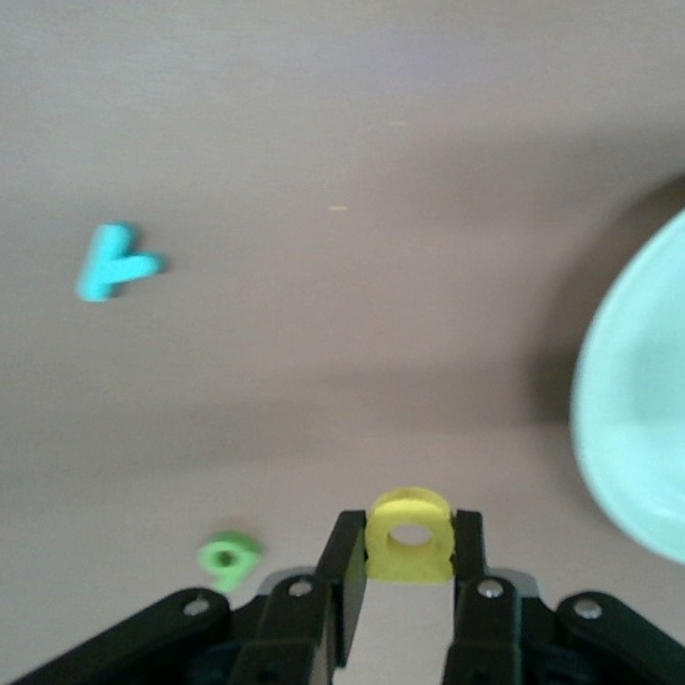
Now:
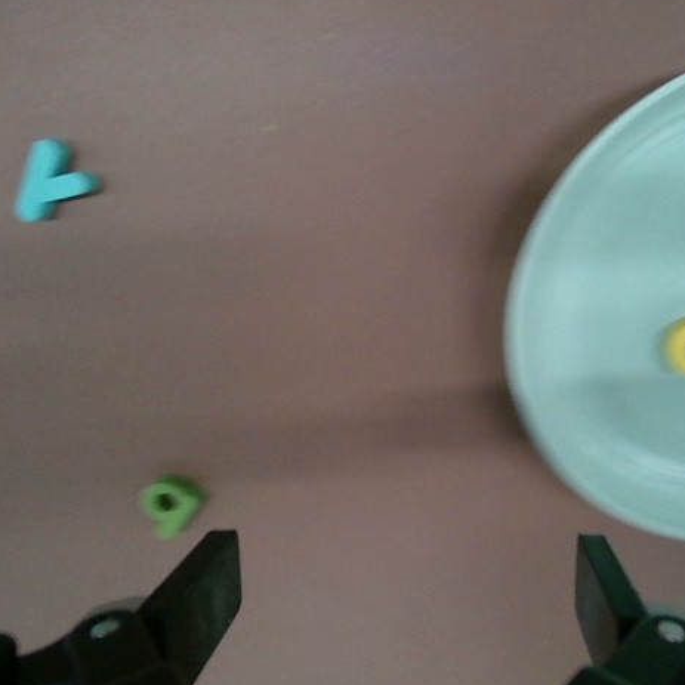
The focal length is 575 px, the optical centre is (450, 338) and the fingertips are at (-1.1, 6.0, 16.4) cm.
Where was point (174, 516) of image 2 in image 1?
[233, 571]
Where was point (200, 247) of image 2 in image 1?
[263, 322]
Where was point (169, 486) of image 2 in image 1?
[228, 543]
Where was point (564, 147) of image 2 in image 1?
[625, 225]
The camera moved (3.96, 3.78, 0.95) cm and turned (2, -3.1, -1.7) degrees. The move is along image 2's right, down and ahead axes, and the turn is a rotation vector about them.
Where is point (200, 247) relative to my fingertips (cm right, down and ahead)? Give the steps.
Match in image 1: (263, 322)
Lens distortion: small
With the camera's turn undone = (263, 322) rotated by (-2, 3.1, 1.7) degrees = (297, 337)
Shift in x = 297 - 200 = 97 px
Pixels from centre = 297 - 450 = -153 px
Depth = (focal length × move right - pixels from centre × move ahead) / shift = (575 × 3.96 - (-153) × 0.95) / 97 = (2277 - (-145.35)) / 97 = 2422.35 / 97 = 25.0 cm
Right of the camera = (x - centre x) × depth / focal length = (200 - 450) × 25.0 / 575 = -10.9 cm
Down from the camera = (y - centre y) × depth / focal length = (247 - 338) × 25.0 / 575 = -4.0 cm
Offset = (right, down, depth) - fingertips = (-10.9, -4.0, 25.0) - (-1.1, 6.0, 16.4) = (-9.8, -10.0, 8.6) cm
Between the fingers? no
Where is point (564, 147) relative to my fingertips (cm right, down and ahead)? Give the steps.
Match in image 1: (625, 225)
Lens distortion: small
With the camera's turn undone = (625, 225) rotated by (-2, 3.1, 1.7) degrees = (661, 250)
Shift in y = 250 - 147 = 103 px
Pixels from centre = 250 - 338 = -88 px
Depth = (focal length × move down - pixels from centre × move ahead) / shift = (575 × 3.78 - (-88) × 0.95) / 103 = (2173.5 - (-83.6)) / 103 = 2257.1 / 103 = 21.9 cm
Right of the camera = (x - centre x) × depth / focal length = (564 - 450) × 21.9 / 575 = 4.3 cm
Down from the camera = (y - centre y) × depth / focal length = (147 - 338) × 21.9 / 575 = -7.3 cm
Offset = (right, down, depth) - fingertips = (4.3, -7.3, 21.9) - (-1.1, 6.0, 16.4) = (5.4, -13.3, 5.5) cm
Between the fingers? no
